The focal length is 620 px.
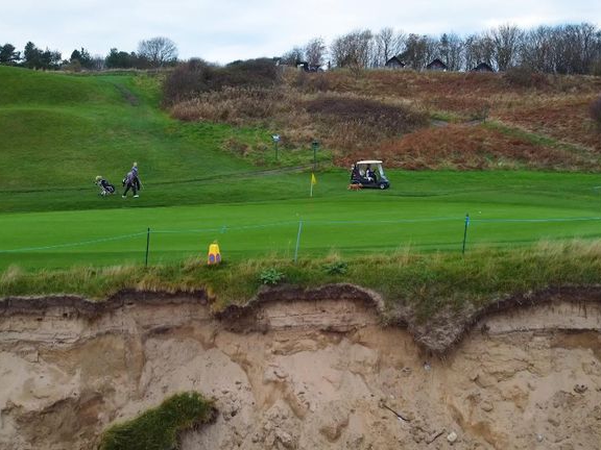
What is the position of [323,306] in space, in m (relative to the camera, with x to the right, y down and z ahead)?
(0.43, 1.49, 11.30)

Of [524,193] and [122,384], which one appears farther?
[524,193]

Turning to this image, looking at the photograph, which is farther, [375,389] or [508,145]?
[508,145]

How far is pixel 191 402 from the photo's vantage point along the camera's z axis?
35.4 ft

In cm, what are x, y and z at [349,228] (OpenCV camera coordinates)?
(133, 10, 1705)

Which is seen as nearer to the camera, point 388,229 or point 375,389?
point 375,389

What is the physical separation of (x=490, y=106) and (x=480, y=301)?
57.1 metres

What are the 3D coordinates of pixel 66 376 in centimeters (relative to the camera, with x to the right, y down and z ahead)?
(-422, 273, 1117)

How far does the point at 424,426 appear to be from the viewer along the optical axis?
1046 cm

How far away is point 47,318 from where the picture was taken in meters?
11.4

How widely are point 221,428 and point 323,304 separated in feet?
9.18

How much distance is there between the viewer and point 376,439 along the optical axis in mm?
10429

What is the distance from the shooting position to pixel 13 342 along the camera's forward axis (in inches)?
443

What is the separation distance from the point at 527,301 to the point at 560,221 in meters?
7.66

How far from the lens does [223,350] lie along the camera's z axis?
11.4 meters

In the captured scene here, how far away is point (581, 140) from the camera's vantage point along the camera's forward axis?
1952 inches

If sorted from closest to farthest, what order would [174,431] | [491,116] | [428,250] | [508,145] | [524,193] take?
[174,431] → [428,250] → [524,193] → [508,145] → [491,116]

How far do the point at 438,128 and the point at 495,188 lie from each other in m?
16.3

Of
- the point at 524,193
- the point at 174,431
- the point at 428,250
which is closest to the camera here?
the point at 174,431

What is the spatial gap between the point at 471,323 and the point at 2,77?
6268 cm

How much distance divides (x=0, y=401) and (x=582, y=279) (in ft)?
34.7

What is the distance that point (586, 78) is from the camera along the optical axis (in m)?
77.0

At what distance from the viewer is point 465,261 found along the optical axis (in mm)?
12032
